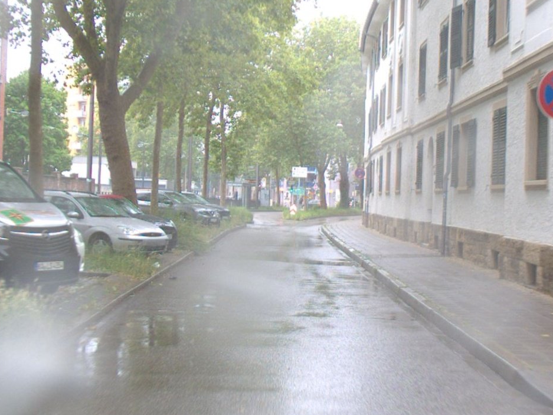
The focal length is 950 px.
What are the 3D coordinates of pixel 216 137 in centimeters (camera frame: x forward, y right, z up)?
(5528, -349, 387)

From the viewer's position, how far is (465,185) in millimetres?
24247

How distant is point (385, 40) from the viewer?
43532mm

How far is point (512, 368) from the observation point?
328 inches

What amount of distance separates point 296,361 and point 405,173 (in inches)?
1024

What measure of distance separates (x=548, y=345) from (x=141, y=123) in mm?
35705

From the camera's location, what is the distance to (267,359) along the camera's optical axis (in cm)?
873

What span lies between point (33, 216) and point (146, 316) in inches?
86.7

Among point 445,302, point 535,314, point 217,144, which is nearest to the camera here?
point 535,314

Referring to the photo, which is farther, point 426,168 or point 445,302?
point 426,168

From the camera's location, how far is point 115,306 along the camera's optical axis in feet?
40.9

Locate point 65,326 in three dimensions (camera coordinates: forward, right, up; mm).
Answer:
(10158, -2228, -1193)

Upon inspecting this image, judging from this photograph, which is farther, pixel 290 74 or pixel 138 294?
pixel 290 74

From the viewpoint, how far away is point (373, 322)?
1151 centimetres

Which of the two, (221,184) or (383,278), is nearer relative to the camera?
(383,278)

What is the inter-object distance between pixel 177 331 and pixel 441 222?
58.3 ft

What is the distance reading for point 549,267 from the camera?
1493cm

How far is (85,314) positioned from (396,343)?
12.2 feet

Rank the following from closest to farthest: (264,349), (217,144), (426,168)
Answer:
(264,349), (426,168), (217,144)

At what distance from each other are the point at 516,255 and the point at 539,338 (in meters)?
8.03

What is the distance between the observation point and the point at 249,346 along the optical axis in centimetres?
931

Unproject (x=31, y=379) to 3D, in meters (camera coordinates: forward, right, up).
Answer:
(8.94, -2.27, -1.52)

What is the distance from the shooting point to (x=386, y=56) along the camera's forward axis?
4349 cm
